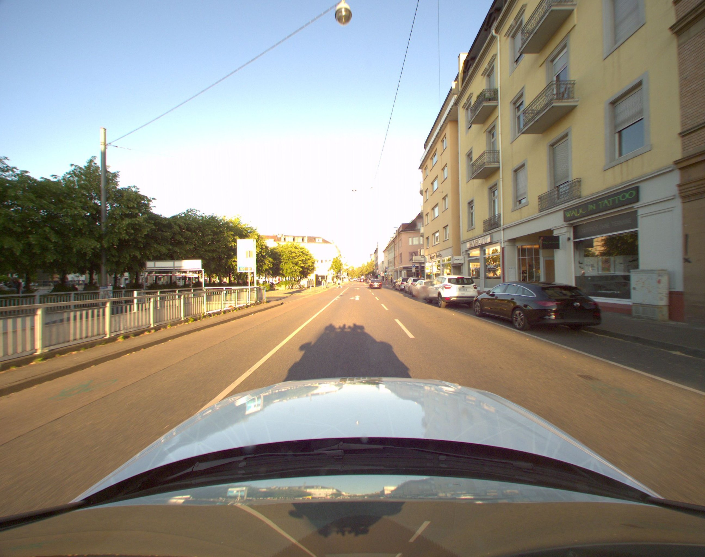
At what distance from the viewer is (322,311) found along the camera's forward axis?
12364 mm

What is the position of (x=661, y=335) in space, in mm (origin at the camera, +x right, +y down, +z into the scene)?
(7027, 1345, 6107)

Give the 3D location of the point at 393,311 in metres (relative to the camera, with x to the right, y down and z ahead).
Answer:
(1.67, 1.54, 12.09)

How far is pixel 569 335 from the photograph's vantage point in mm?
6874

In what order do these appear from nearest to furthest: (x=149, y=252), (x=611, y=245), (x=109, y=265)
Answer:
(x=611, y=245) → (x=109, y=265) → (x=149, y=252)

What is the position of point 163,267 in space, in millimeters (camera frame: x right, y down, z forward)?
(-12696, -629, 17281)

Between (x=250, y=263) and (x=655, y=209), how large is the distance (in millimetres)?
17841

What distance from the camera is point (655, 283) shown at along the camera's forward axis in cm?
781

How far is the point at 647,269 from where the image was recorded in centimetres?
800

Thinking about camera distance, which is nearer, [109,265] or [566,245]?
[566,245]

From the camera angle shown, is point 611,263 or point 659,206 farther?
point 611,263

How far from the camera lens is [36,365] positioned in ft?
15.7

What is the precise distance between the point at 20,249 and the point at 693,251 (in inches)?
989

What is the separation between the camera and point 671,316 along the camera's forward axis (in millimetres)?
7693

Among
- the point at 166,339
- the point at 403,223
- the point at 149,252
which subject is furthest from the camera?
the point at 403,223

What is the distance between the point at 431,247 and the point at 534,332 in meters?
26.9

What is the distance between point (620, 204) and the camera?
9.15 metres

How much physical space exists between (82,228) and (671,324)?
25.2 meters

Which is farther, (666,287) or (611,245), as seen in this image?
(611,245)

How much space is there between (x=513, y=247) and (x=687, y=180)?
362 inches

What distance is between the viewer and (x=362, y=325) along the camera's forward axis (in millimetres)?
8454

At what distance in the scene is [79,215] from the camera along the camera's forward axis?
14971 mm

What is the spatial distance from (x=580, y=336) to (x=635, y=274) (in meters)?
3.77
